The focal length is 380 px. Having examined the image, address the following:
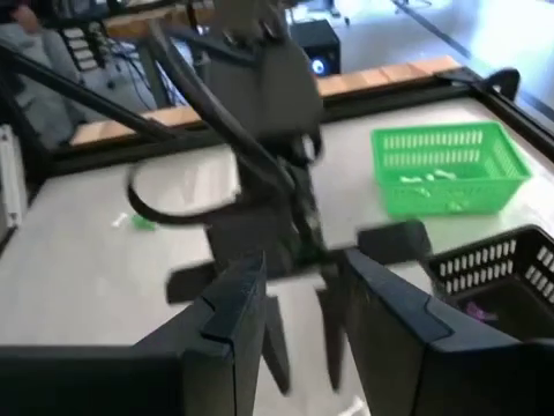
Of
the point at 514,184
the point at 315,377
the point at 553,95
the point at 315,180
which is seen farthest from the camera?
the point at 553,95

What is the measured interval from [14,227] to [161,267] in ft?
0.89

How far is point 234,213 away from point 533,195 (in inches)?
15.11

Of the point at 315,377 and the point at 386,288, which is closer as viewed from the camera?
the point at 386,288

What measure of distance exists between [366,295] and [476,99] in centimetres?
62.8

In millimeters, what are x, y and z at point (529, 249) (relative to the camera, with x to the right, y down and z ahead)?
(222, 36, 329)

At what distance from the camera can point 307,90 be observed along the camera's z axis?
205mm

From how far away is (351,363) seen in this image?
0.32 metres

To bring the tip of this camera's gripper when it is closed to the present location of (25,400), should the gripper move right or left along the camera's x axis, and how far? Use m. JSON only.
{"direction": "left", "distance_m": 0.033}

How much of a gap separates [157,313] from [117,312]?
0.153 ft

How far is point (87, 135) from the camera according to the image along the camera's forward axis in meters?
0.70

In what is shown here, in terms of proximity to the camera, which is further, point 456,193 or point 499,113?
point 499,113

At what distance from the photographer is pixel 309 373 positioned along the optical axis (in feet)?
1.03

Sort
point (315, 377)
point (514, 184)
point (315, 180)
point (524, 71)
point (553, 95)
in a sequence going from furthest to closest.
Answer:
point (524, 71)
point (553, 95)
point (315, 180)
point (514, 184)
point (315, 377)

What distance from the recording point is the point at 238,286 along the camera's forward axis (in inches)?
3.13

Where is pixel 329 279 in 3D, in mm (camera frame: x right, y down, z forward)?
(35, 47, 251)

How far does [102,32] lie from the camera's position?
1.52 metres

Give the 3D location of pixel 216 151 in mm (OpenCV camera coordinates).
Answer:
(-97, -90, 601)

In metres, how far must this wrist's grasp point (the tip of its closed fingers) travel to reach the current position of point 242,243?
0.11

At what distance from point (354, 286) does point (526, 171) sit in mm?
368

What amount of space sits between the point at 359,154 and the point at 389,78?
244 millimetres

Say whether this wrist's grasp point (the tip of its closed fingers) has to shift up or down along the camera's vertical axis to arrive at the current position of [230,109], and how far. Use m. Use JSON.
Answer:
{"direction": "up", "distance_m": 0.071}

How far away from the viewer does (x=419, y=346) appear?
62mm

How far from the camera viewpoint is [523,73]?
232.1 centimetres

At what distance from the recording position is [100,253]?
462 millimetres

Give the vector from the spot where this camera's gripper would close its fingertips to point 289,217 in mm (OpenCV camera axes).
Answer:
(-3, -12, 96)

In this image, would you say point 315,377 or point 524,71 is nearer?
point 315,377
